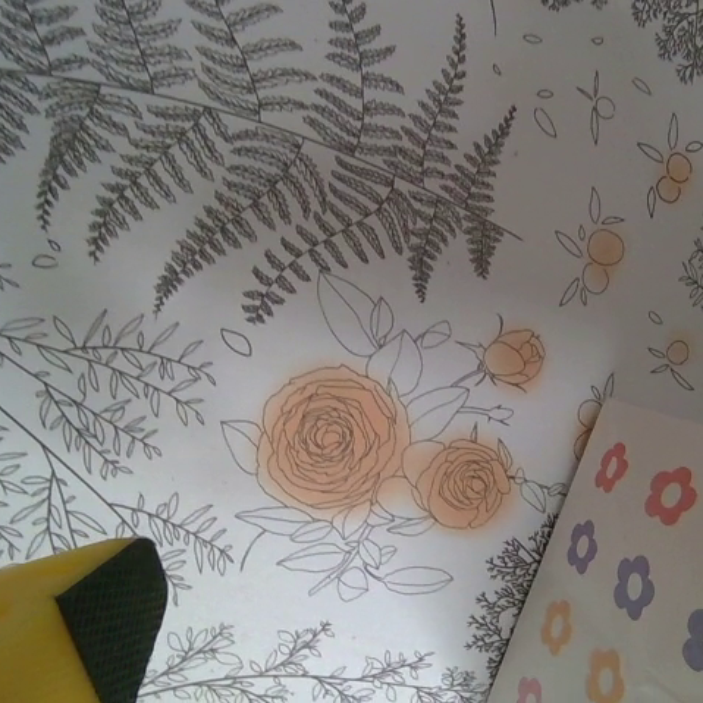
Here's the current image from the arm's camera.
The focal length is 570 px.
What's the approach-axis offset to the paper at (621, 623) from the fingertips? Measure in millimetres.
Approx. 24 mm.
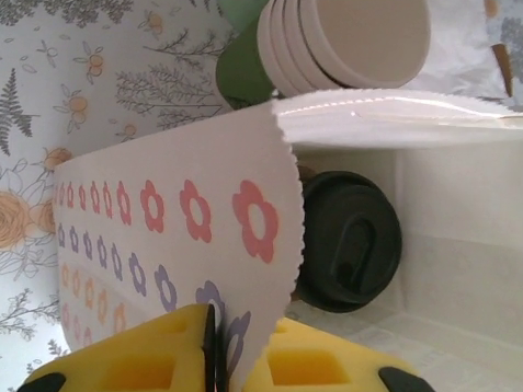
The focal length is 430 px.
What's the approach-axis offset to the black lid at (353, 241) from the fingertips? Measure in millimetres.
Approx. 140 mm.
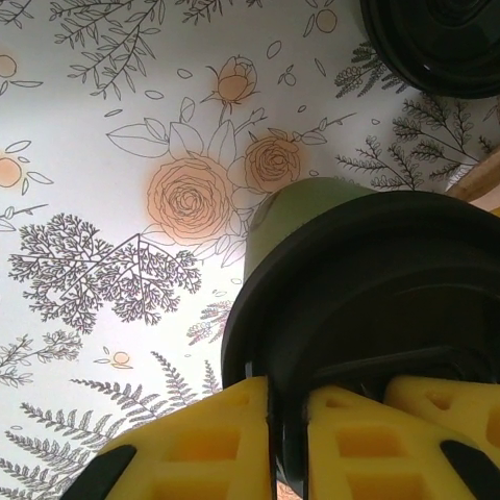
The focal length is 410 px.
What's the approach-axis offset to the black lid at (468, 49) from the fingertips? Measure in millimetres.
Approx. 124 mm.
